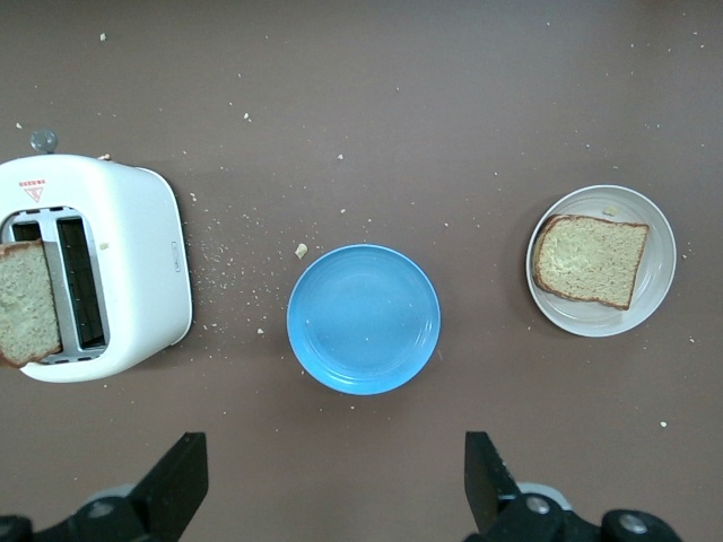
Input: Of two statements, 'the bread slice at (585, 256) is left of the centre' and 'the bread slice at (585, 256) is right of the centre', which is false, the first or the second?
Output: the first
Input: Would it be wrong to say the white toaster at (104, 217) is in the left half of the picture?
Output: no
